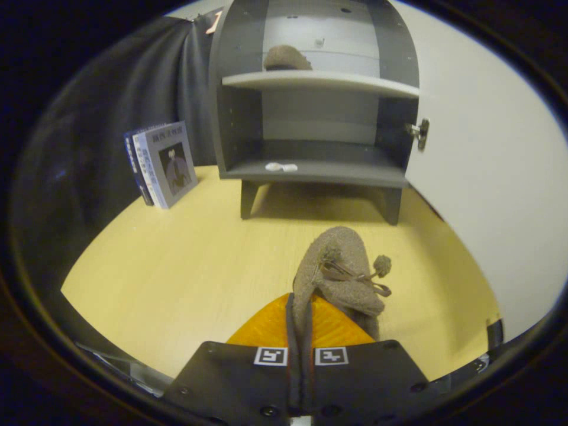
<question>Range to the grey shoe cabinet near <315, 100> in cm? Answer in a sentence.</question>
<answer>The camera is separated from the grey shoe cabinet near <315, 100> by 45.9 centimetres.</answer>
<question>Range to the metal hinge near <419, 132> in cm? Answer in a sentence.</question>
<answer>The camera is separated from the metal hinge near <419, 132> by 23.0 centimetres.</answer>
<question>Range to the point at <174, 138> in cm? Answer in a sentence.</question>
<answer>The camera is separated from the point at <174, 138> by 43.3 centimetres.</answer>
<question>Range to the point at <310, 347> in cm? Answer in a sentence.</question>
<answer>The camera is separated from the point at <310, 347> by 7.3 centimetres.</answer>
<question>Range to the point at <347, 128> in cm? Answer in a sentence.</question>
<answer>The camera is separated from the point at <347, 128> by 50.4 centimetres.</answer>
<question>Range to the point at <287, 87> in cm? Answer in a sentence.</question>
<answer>The camera is separated from the point at <287, 87> by 34.8 centimetres.</answer>
